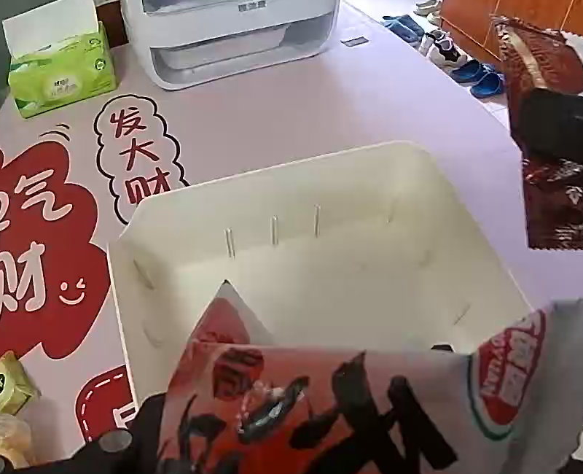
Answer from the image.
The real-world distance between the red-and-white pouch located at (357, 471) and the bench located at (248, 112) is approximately 47.4 centimetres.
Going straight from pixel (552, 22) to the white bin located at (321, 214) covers 174.5 centimetres.
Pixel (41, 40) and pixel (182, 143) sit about 24.9 centimetres from each other.
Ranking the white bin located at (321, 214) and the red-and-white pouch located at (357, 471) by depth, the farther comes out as the white bin.
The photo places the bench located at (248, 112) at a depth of 49.5 centimetres.
